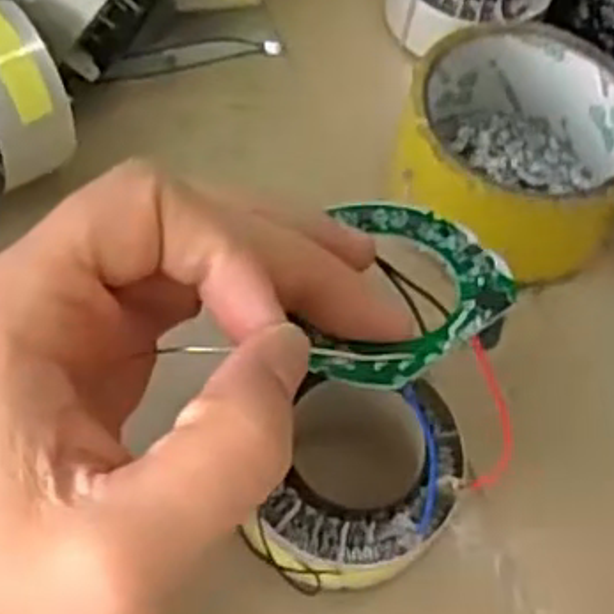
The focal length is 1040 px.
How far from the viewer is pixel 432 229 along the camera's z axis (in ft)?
0.921

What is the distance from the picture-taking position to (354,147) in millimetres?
403

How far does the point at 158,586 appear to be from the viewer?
19.1 cm

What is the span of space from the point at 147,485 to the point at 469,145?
0.243 metres

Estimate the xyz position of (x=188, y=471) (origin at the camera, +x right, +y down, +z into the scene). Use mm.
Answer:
(-22, 31, 194)

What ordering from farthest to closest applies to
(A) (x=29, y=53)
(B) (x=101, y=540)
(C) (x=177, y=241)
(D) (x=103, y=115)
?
(D) (x=103, y=115) → (A) (x=29, y=53) → (C) (x=177, y=241) → (B) (x=101, y=540)

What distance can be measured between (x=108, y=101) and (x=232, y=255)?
19.4 centimetres

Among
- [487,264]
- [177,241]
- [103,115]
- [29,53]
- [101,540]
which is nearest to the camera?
[101,540]

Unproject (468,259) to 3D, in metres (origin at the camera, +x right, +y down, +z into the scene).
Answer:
(0.042, -0.013, 0.273)

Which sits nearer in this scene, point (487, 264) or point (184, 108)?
point (487, 264)

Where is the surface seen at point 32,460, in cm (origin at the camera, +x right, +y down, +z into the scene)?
(-5.2, 2.9, 19.6)

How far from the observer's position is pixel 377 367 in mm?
245

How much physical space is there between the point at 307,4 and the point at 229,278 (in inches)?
9.81

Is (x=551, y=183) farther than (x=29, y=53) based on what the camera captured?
Yes

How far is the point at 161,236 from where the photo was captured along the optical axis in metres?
0.221

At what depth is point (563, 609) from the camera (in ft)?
1.037

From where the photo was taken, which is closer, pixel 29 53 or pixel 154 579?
pixel 154 579

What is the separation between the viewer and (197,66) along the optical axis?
417mm

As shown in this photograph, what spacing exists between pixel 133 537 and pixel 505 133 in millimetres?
267

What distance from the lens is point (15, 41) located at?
0.327 meters

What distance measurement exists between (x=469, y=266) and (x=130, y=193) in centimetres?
9.7

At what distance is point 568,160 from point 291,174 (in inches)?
4.29

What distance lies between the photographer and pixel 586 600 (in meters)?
0.317
